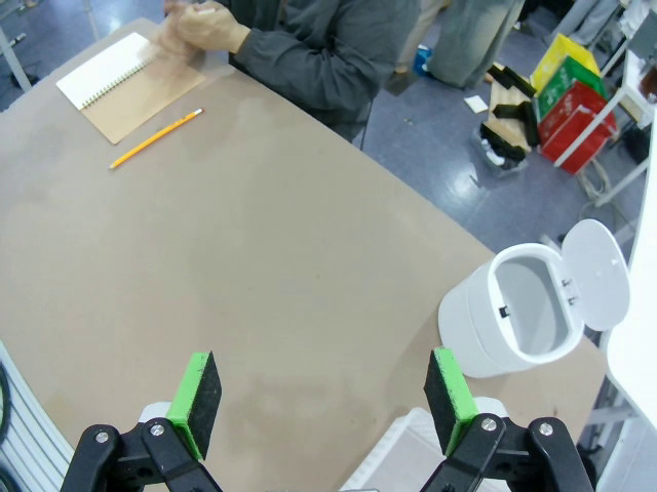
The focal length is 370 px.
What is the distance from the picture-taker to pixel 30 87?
149.9cm

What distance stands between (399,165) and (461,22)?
83.5 cm

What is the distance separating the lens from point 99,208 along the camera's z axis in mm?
473

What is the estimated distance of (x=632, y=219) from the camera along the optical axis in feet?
6.066

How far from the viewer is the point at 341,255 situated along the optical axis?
1.619 ft

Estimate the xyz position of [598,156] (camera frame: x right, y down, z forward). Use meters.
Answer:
(1.844, -0.685, 2.006)

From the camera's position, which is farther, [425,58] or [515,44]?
[515,44]

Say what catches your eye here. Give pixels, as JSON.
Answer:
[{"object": "white bin", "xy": [512, 327]}]

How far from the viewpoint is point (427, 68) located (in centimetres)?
191.6

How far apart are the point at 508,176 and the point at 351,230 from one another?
5.226 ft

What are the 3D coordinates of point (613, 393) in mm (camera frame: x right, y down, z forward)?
(1407, 677, 1366)

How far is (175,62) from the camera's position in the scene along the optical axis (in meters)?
0.606

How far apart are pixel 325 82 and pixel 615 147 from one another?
8.805 feet

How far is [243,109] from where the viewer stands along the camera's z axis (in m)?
0.573

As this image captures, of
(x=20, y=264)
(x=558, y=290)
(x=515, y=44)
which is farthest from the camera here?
(x=515, y=44)

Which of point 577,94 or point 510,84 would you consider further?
point 510,84

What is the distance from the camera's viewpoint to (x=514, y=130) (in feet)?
6.091

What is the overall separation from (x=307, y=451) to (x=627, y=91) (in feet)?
6.313
